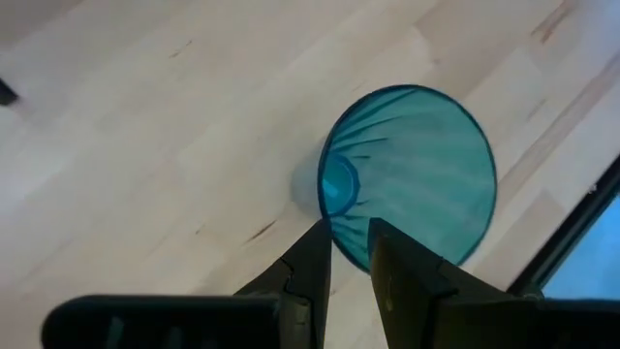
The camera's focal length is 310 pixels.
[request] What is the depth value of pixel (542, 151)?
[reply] 14.1 in from the camera.
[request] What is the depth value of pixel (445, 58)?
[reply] 13.1 in from the camera.
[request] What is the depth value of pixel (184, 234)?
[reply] 10.6 in from the camera.
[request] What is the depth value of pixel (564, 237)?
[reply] 14.1 in from the camera.
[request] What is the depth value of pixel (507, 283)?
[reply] 13.5 in from the camera.
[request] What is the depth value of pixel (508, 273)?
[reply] 13.6 in from the camera.
